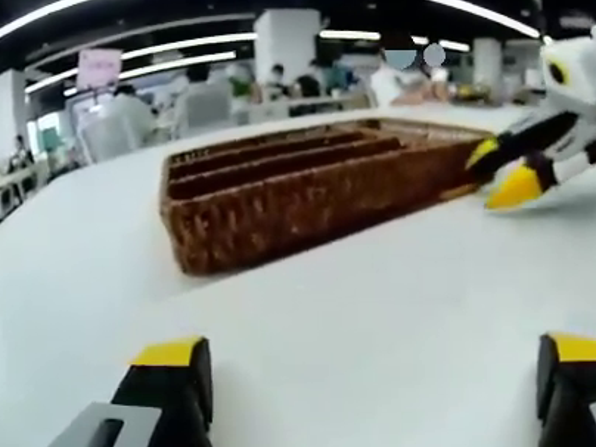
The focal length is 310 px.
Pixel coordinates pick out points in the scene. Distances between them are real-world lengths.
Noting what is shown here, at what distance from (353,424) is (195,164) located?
12.41 inches

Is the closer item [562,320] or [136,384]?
[136,384]

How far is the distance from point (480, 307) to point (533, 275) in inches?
1.93

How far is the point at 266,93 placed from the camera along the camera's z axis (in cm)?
301.2

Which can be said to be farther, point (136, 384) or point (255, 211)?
point (255, 211)

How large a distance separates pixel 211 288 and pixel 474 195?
0.25 m

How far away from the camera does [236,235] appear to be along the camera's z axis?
209 millimetres

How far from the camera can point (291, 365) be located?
128 millimetres

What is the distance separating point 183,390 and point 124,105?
230.9 cm

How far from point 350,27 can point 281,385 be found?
4985 mm

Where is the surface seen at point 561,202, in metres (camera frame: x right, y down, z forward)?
(0.252, -0.018, 0.223)

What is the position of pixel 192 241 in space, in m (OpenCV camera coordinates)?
(-0.071, 0.012, 0.200)

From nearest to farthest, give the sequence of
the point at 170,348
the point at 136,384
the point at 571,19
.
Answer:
the point at 136,384, the point at 170,348, the point at 571,19

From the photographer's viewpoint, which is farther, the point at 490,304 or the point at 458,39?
the point at 458,39

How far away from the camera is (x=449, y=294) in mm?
151

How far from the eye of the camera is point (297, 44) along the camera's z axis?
384.9cm

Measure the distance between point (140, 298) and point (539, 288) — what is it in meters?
0.25

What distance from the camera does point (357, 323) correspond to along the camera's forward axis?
0.15m

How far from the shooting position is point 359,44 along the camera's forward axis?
13.579ft

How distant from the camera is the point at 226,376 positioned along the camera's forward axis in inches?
4.93

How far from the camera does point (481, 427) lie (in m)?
0.08

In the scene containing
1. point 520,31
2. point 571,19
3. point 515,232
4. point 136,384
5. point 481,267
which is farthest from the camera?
point 520,31

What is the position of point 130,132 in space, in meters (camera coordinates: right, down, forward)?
(-1.203, -0.604, 1.900)
